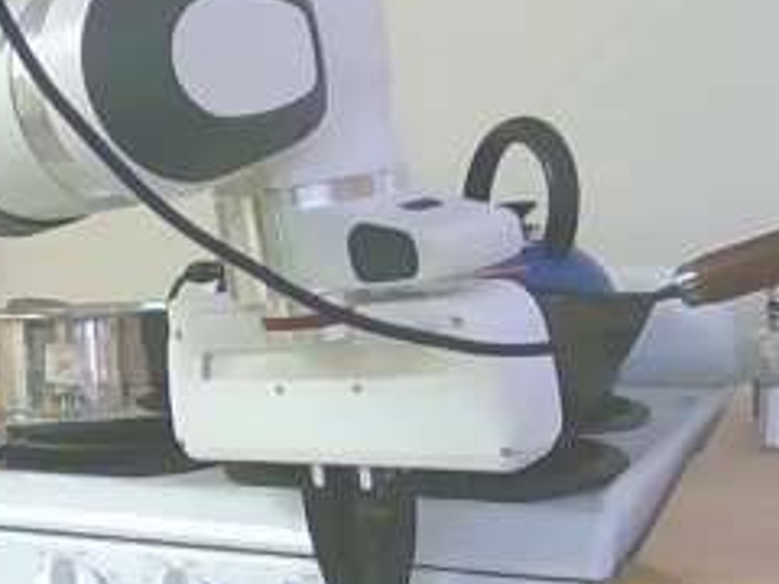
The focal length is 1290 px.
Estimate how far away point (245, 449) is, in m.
0.606
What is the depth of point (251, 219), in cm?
53.6
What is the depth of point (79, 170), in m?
0.481
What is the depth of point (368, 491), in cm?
56.7
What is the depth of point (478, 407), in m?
0.506
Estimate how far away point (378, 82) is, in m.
0.536
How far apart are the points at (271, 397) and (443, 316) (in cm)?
11.2
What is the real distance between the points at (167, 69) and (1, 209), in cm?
12.1
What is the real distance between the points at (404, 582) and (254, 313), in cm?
14.0
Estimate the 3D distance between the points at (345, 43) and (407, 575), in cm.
23.8
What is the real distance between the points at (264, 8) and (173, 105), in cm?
5.6
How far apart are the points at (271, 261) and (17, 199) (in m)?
0.107
